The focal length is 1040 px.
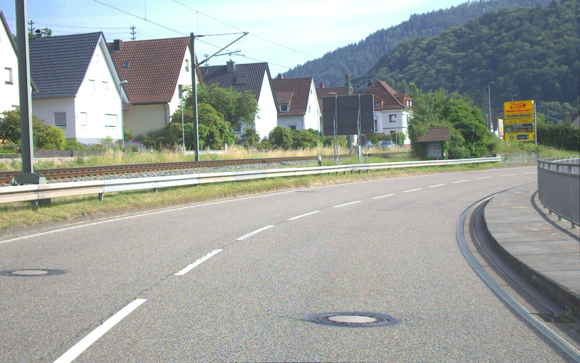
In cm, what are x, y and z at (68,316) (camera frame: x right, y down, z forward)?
(-201, 126, 944)

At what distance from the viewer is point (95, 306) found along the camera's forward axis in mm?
10145

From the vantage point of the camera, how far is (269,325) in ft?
30.5

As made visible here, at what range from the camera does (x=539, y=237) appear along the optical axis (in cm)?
1760

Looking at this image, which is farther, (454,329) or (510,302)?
(510,302)

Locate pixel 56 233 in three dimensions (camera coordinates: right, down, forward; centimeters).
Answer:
(-422, 101, 1883)

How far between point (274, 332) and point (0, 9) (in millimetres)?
66232

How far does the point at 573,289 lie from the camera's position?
10772mm

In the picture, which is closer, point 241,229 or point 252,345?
point 252,345

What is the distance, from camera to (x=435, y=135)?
7159cm

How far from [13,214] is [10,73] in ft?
176

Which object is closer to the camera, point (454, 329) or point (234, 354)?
point (234, 354)

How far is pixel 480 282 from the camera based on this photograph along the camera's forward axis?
12.9m

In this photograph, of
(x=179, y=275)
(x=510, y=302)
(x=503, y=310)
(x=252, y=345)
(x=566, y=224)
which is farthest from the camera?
(x=566, y=224)

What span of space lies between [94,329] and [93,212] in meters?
14.4

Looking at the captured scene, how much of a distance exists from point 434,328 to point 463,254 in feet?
24.2

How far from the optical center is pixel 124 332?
346 inches

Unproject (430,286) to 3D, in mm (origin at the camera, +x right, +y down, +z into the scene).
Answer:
(1713, 1290, 12438)

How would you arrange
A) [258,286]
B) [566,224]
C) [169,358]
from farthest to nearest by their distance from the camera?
[566,224] → [258,286] → [169,358]

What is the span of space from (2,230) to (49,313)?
870cm

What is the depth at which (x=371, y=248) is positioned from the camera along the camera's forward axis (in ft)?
56.5

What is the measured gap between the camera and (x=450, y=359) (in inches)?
311

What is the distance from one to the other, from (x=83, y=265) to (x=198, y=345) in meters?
6.05
